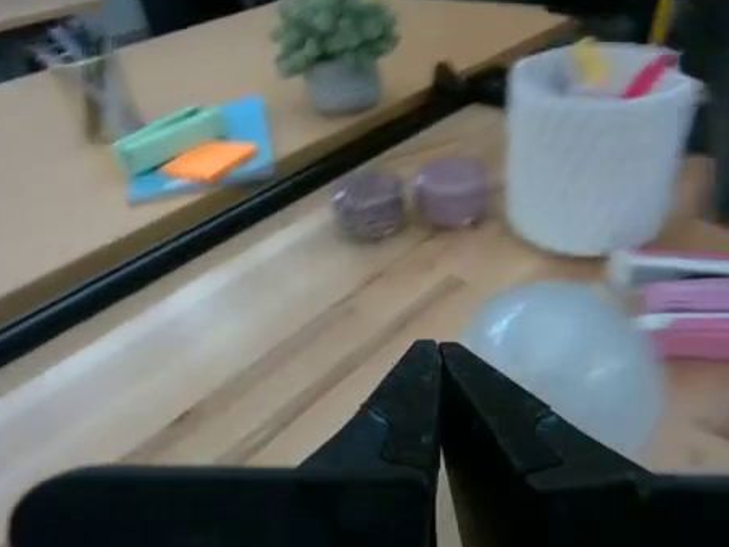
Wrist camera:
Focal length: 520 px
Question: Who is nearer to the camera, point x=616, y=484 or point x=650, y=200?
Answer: Point x=616, y=484.

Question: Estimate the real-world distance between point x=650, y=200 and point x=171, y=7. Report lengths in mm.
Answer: 3193 millimetres.

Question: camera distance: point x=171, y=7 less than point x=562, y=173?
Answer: No.

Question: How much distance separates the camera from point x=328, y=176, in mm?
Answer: 529 millimetres.

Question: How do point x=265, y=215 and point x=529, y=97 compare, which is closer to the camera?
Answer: Point x=529, y=97.

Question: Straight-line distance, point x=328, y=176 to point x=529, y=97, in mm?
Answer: 237 millimetres.

